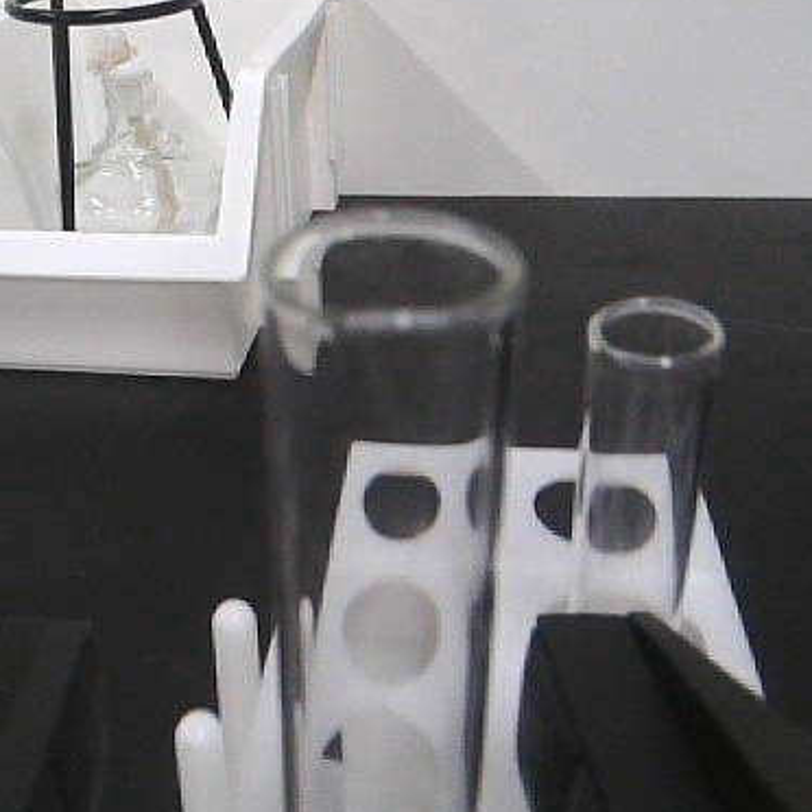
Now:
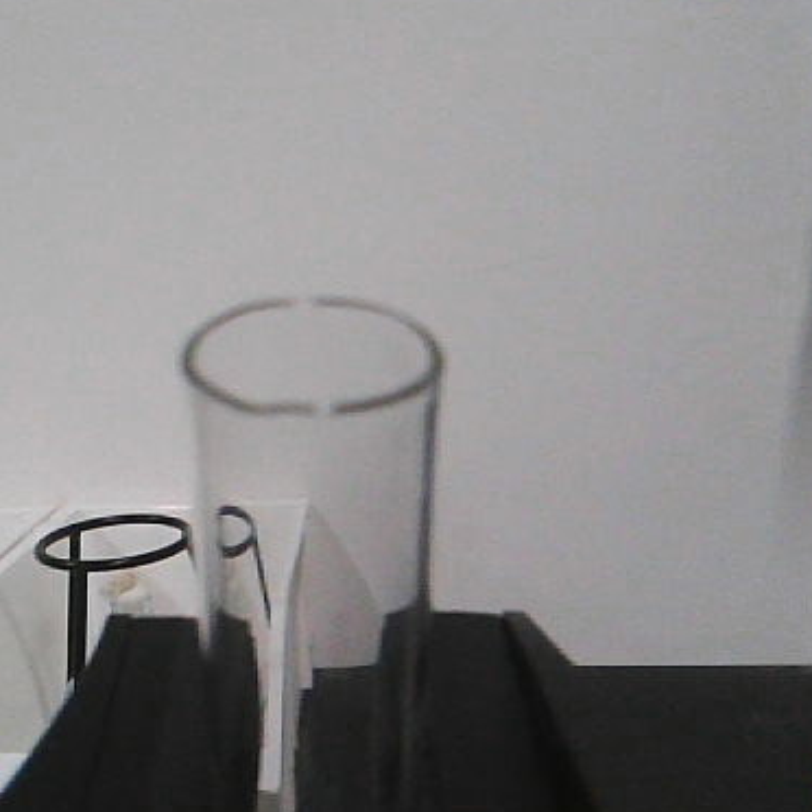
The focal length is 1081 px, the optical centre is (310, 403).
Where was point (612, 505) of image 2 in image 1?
out of view
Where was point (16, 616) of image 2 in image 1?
out of view
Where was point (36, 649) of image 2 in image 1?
[18, 144]
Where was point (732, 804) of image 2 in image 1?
out of view
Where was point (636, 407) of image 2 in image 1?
out of view
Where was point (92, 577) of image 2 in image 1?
[76, 37]
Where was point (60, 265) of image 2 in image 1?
out of view
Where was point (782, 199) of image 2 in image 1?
out of view
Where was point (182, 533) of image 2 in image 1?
out of view
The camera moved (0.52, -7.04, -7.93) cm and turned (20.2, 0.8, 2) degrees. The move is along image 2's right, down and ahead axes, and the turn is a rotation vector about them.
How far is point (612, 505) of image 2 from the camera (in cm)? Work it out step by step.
Match in image 1: out of view, so can't triangulate
Estimated depth ≈ 64.1 cm
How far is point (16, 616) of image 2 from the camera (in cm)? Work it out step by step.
Match in image 1: out of view, so can't triangulate
Estimated depth ≈ 58.8 cm
